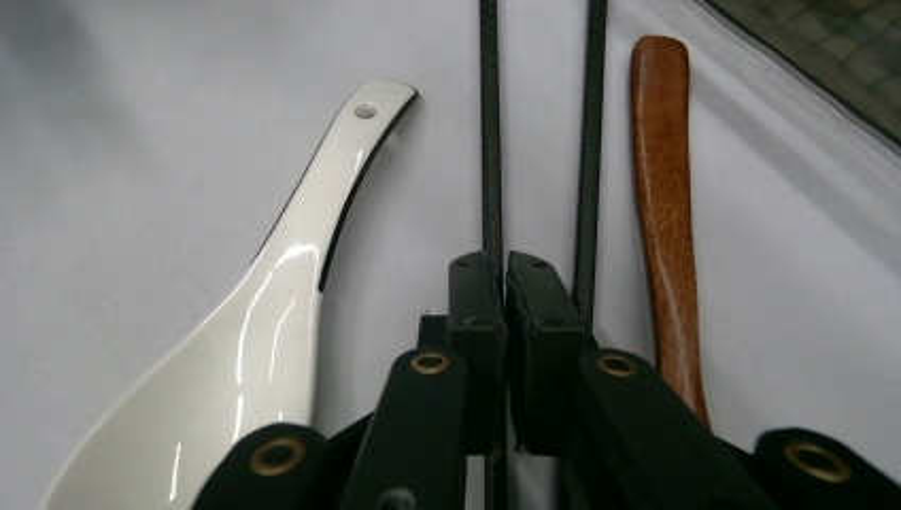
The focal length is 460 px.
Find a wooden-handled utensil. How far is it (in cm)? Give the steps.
Position in the image: (664, 213)
Opposite edges: (642, 233), (690, 230)
Size in the image = sqrt((690 - 642)^2 + (233 - 230)^2) = 48 px
Real size: about 1.2 cm
Distance = focal length * real size / size in the image = 460 * 1.2 / 48 = 11.5 cm
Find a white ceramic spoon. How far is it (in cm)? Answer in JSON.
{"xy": [245, 351], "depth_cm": 10.0}
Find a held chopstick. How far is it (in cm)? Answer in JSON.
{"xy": [489, 128], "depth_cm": 13.3}
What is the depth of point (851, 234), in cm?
11.8
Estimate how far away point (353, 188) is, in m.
0.11
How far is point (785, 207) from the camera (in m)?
0.12
